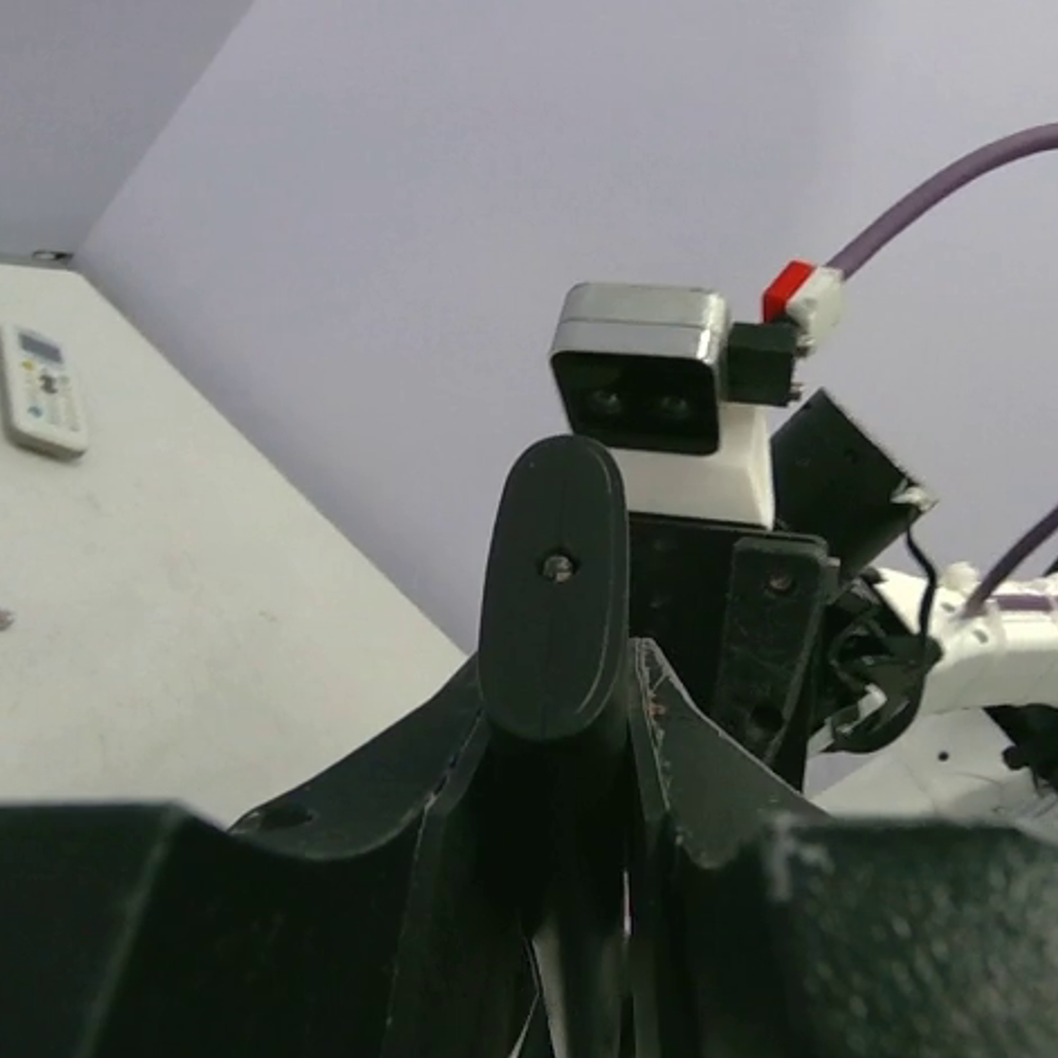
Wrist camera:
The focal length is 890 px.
Query: From this photo, how wide is the white remote control, in m? Return JSON.
Result: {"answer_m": 0.053}
Query: What's the distance to the white remote control from the camera position, in m? Return JSON.
Result: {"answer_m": 0.599}
